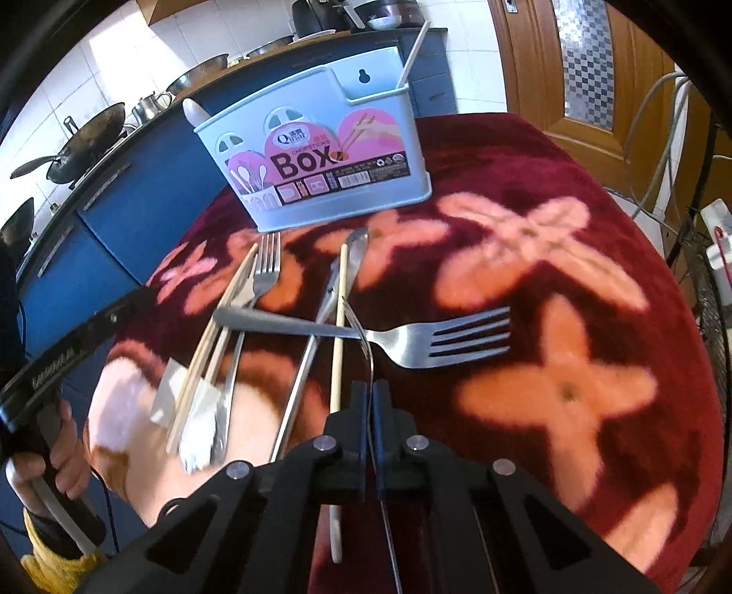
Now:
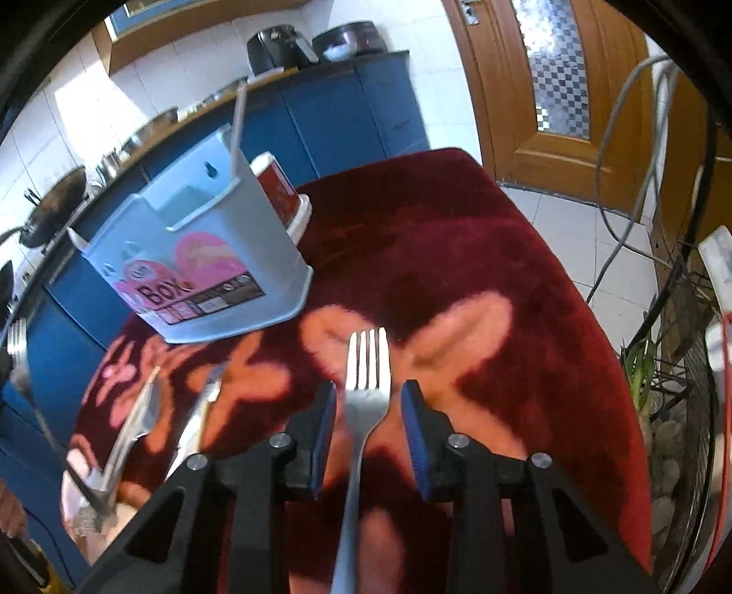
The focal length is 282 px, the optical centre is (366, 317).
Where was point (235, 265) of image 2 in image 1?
[396, 143]
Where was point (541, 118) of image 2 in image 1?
[567, 105]
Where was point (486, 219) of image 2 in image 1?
[555, 160]
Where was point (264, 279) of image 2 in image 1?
[412, 163]
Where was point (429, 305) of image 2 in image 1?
[534, 199]
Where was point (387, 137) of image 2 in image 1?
[422, 105]
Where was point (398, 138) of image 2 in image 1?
[432, 108]
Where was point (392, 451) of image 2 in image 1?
[549, 264]
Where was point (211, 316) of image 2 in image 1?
[342, 193]
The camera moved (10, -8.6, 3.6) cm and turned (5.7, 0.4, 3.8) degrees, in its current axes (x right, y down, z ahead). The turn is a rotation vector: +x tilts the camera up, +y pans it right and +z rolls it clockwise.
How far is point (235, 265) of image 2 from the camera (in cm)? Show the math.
Same point in image 1: (396, 143)
Lens distortion: too large to triangulate
Estimated depth ≈ 17.0 cm
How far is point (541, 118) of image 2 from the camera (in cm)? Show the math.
Same point in image 1: (567, 105)
Lens distortion: too large to triangulate
Estimated depth ≈ 82.3 cm
